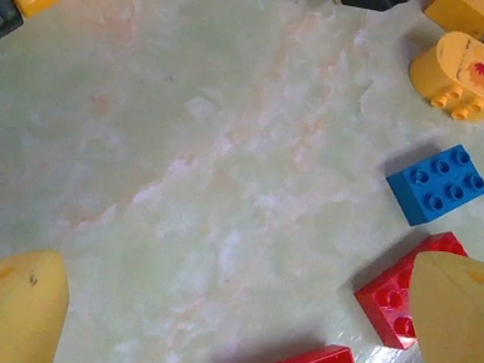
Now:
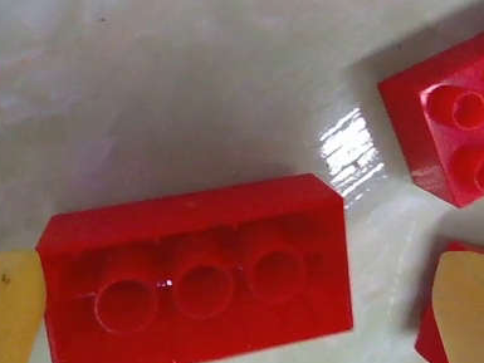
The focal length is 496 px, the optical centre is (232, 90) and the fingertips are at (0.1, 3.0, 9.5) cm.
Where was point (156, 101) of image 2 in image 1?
[255, 318]
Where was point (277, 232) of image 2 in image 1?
out of view
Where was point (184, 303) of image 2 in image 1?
out of view
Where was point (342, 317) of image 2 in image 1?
out of view
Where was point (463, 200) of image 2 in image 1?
[404, 344]
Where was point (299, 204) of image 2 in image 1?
[331, 353]
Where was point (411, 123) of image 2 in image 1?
[373, 310]
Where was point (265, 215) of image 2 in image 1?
[318, 361]
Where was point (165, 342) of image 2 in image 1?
out of view
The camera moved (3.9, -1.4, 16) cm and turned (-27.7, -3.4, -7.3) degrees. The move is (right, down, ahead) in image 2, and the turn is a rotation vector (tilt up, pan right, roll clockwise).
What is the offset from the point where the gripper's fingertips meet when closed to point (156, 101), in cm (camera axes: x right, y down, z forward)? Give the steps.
Same point in image 1: (255, 318)
Lens distortion: small
With the camera's turn undone = (255, 318) rotated by (27.7, 3.4, 7.3) degrees = (270, 67)
Disparity in x = 270 − 156 = 114 px
Pixels from centre = 270 − 232 = 38 px
Depth = (focal length × move right − pixels from centre × move ahead) / disparity = (496 × 3.9 − 38 × 16) / 114 = (1934.4 − 608) / 114 = 1326.4 / 114 = 11.6 cm
Right of the camera = (x − centre x) × depth / focal length = (156 − 232) × 11.6 / 496 = -1.8 cm
Down from the camera = (y − centre y) × depth / focal length = (101 − 90) × 11.6 / 496 = 0.3 cm
Offset = (right, down, depth) − fingertips = (-1.8, 0.3, 11.6) − (0.1, 3.0, 9.5) = (-1.9, -2.7, 2.1) cm
Between the fingers? no
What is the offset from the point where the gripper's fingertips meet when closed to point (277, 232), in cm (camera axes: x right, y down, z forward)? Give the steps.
Same point in image 1: out of view, so can't triangulate
Depth ≈ 10.7 cm
Right of the camera = (x − centre x) × depth / focal length = (277 − 232) × 10.7 / 496 = 1.0 cm
Down from the camera = (y − centre y) × depth / focal length = (232 − 90) × 10.7 / 496 = 3.1 cm
Offset = (right, down, depth) − fingertips = (1.0, 3.1, 10.7) − (0.1, 3.0, 9.5) = (0.9, 0.1, 1.2) cm
Between the fingers? maybe
